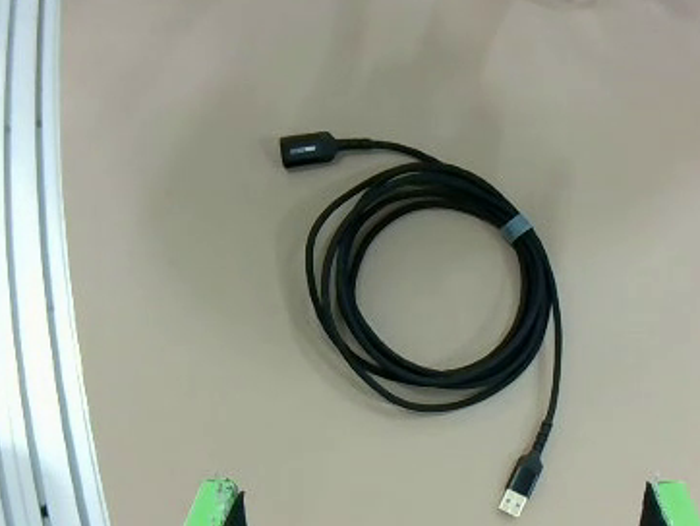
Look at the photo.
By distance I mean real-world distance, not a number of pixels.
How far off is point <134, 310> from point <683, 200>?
369 mm
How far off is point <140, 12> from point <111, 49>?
35 mm
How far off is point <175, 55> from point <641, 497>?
402 mm
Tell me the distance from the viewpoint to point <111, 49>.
433 mm
